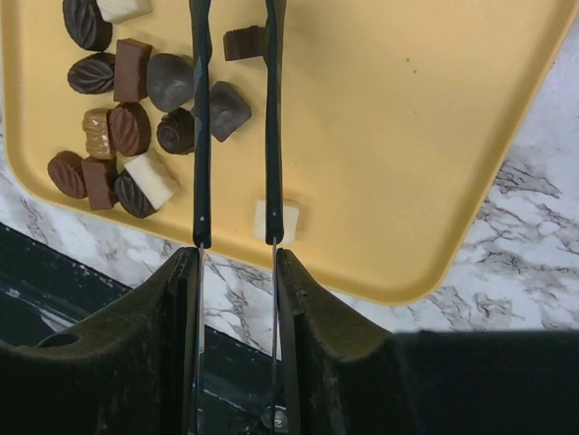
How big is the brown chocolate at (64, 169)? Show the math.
Real size ≈ 3.0 cm
Edges: (62, 152), (69, 196)
Size in the image = sqrt((69 - 62)^2 + (196 - 152)^2) = 45 px
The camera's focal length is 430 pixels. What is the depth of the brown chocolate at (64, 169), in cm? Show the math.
Depth = focal length * real size / size in the image = 430 * 3.0 / 45 = 28.7 cm
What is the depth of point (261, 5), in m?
0.23
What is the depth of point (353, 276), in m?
0.29
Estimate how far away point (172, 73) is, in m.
0.24
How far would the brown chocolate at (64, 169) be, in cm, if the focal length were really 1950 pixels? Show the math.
Depth = focal length * real size / size in the image = 1950 * 3.0 / 45 = 130.0 cm
